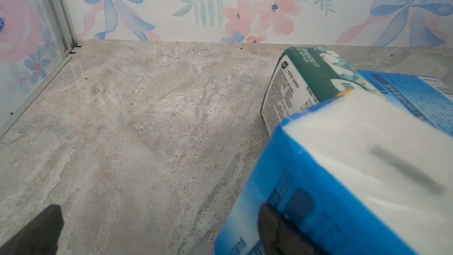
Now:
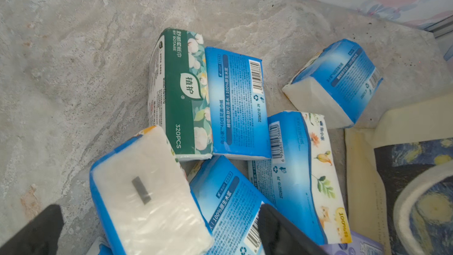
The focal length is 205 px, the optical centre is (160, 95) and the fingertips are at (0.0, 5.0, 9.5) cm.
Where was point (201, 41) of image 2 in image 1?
[336, 55]
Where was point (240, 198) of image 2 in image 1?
out of view
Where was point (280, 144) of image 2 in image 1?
out of view
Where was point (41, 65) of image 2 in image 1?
[143, 119]
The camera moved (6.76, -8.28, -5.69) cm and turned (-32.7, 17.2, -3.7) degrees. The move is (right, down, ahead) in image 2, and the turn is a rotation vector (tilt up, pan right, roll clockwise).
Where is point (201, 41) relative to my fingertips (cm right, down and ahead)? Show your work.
Same point in image 1: (336, 55)
Lens distortion: small
With the camera's turn undone = (336, 55) rotated by (32.7, -17.2, 3.7) degrees = (286, -61)
Shift in y = -61 - 41 = -102 px
Pixels from centre = -61 - 95 = -156 px
Depth = (focal length * move down - pixels from centre * move ahead) / shift = (205 * (-8.28) - (-156) * (-5.69)) / (-102) = (-1697.4 - 887.64) / (-102) = -2585.04 / (-102) = 25.3 cm
Right of the camera: about 5.0 cm
Down from the camera: about -6.3 cm
Offset = (right, down, depth) - fingertips = (5.0, -6.3, 25.3) - (0.0, 5.0, 9.5) = (5.0, -11.3, 15.8) cm
Would the fingertips close on that exact spot? no
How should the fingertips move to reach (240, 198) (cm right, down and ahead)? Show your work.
Same point in image 1: out of view, so can't triangulate
Depth: about 22.4 cm
Right of the camera: about 8.7 cm
Down from the camera: about 10.5 cm
Offset = (right, down, depth) - fingertips = (8.7, 10.5, 22.4) - (0.0, 5.0, 9.5) = (8.7, 5.5, 12.9) cm
Would the fingertips close on that exact spot? no
